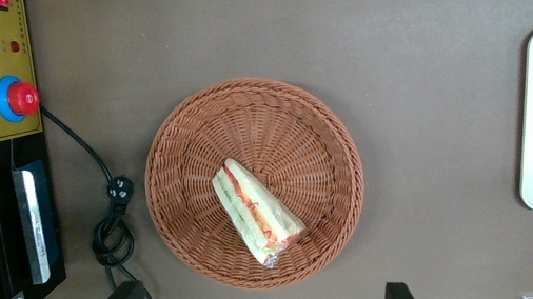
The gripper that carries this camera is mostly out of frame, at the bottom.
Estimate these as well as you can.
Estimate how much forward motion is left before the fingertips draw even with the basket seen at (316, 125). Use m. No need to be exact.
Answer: I'd say 0.40 m.
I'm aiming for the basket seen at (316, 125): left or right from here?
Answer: The answer is right.
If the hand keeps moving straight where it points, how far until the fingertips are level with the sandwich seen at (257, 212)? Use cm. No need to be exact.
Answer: Approximately 34 cm.
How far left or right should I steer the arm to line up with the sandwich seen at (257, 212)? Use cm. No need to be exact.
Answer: Around 4 cm left.
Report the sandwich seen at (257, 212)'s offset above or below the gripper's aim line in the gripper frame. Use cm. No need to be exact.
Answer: Shift 7 cm down.
